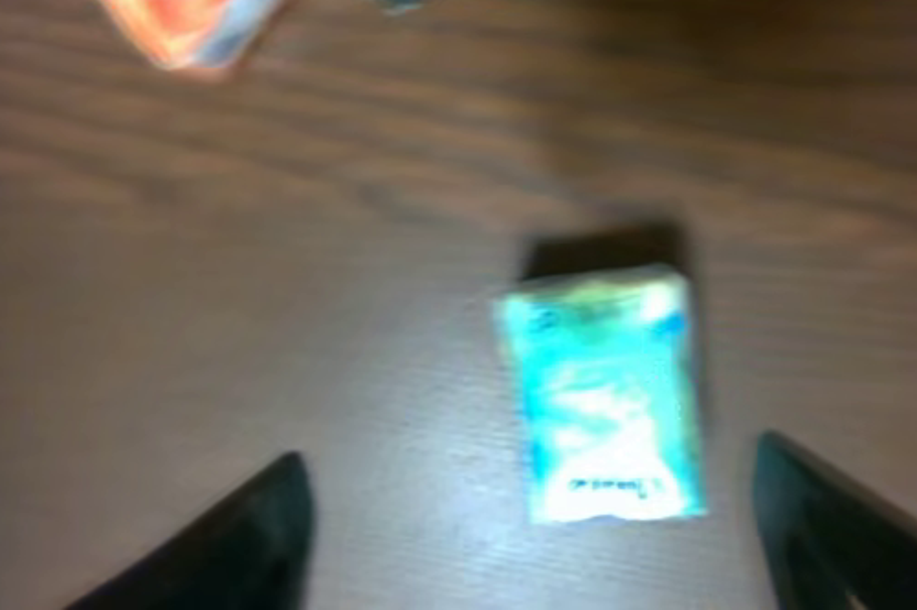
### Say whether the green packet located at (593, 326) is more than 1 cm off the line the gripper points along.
yes

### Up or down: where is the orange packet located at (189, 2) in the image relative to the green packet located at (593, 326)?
up

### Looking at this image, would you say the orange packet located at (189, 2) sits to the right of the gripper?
no

